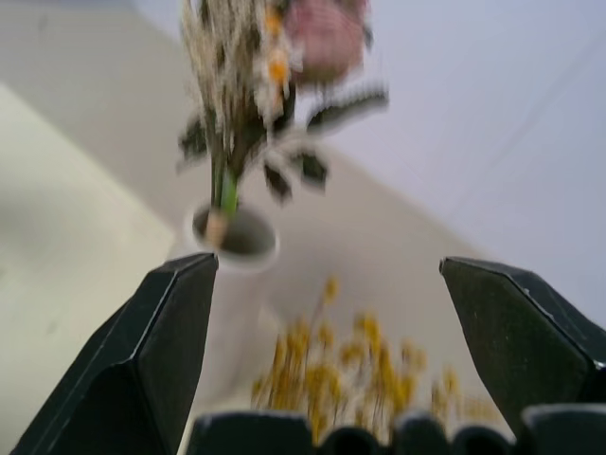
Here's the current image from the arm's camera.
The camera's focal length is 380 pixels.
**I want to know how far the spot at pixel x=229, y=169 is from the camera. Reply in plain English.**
The estimated depth of the spot at pixel x=229, y=169 from the camera is 203 mm.

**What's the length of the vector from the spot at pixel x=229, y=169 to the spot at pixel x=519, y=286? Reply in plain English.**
The straight-line distance between the spot at pixel x=229, y=169 and the spot at pixel x=519, y=286 is 159 mm.

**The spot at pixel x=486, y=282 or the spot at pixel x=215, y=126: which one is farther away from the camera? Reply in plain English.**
Out of the spot at pixel x=486, y=282 and the spot at pixel x=215, y=126, the one further from the camera is the spot at pixel x=215, y=126.

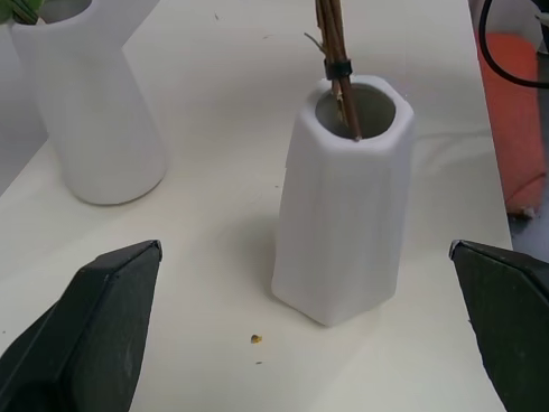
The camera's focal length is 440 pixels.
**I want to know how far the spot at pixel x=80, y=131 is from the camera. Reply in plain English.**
The estimated depth of the spot at pixel x=80, y=131 from the camera is 265 mm.

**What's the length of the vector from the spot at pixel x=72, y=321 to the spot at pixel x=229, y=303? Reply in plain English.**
The straight-line distance between the spot at pixel x=72, y=321 and the spot at pixel x=229, y=303 is 193 mm.

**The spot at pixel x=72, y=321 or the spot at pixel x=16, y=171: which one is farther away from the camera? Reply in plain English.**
Out of the spot at pixel x=72, y=321 and the spot at pixel x=16, y=171, the one further from the camera is the spot at pixel x=16, y=171.

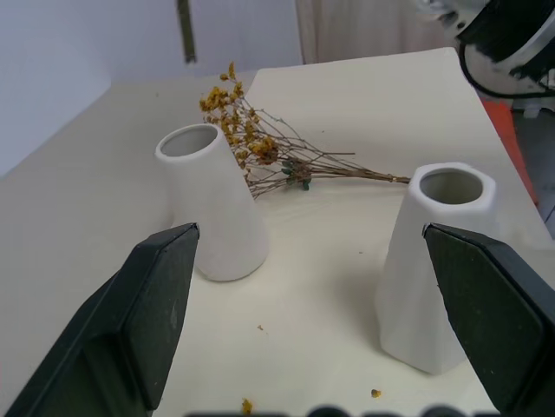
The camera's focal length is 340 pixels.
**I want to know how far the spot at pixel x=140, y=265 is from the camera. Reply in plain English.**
The estimated depth of the spot at pixel x=140, y=265 from the camera is 72 mm.

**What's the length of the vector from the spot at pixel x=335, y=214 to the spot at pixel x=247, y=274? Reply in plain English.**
The straight-line distance between the spot at pixel x=335, y=214 and the spot at pixel x=247, y=274 is 110 mm.

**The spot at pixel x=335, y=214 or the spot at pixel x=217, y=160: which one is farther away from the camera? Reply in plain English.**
Out of the spot at pixel x=335, y=214 and the spot at pixel x=217, y=160, the one further from the camera is the spot at pixel x=335, y=214.

